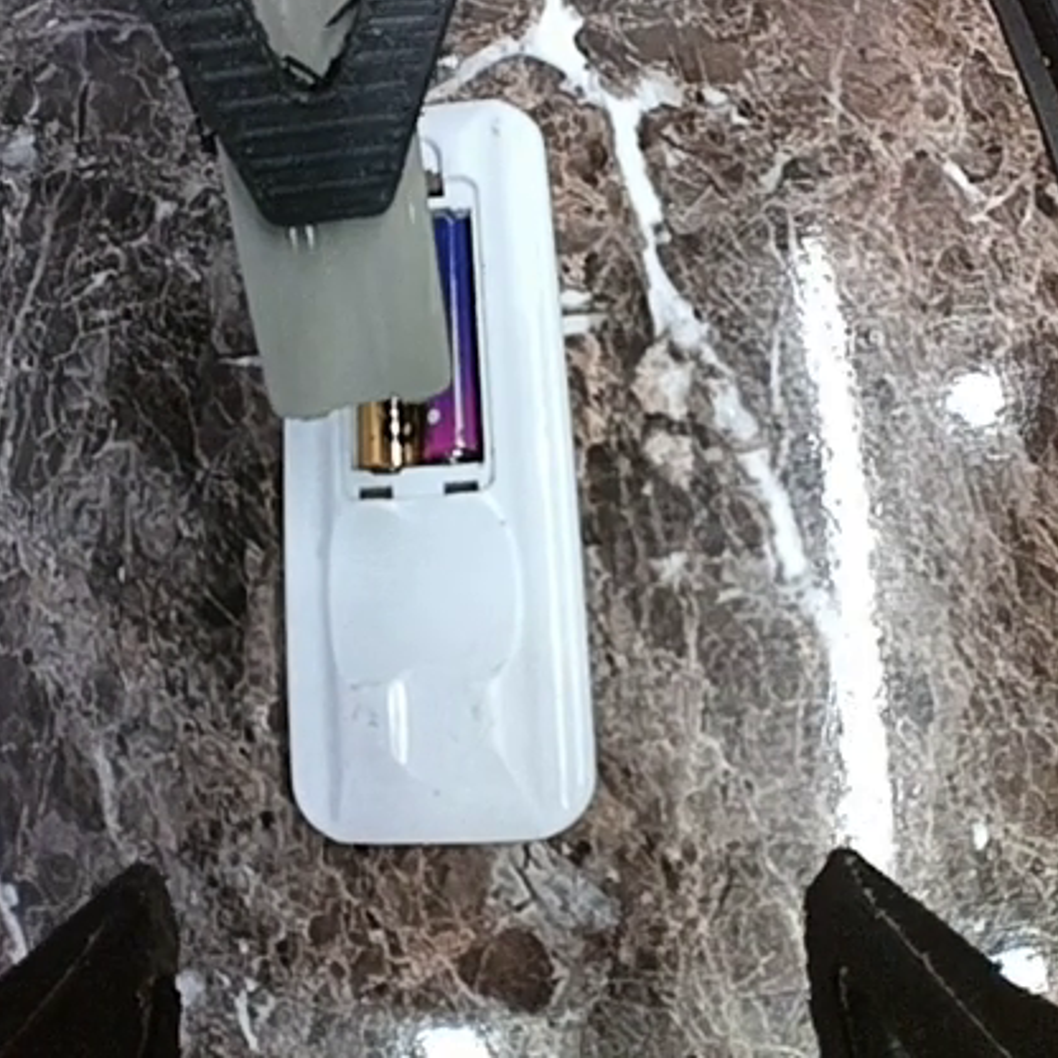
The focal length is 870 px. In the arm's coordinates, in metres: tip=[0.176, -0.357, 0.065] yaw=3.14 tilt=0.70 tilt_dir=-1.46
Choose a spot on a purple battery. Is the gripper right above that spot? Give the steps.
Purple battery: pixel (453, 428)
Where the gripper would land: (521, 845)
Offset right in the picture ≈ -0.008 m
Offset up in the picture ≈ 0.068 m
Picture right, in the arm's axes = (cos(yaw), sin(yaw)) = (cos(3.14), sin(3.14)) = (-1.000, 0.002)
Picture up, in the arm's axes = (-sin(yaw), cos(yaw)) = (-0.002, -1.000)
Move = offset right · picture right + offset up · picture up = -0.008 · (-1.000, 0.002) + 0.068 · (-0.002, -1.000) = (0.008, -0.068) m
Target = tip + move = (0.176, -0.357) + (0.008, -0.068) = (0.184, -0.425) m
Distance to move = √(0.008² + (-0.068)²) = 0.068 m
Lined up (within 0.02 m)? 0.068 ≥ 0.02, so no
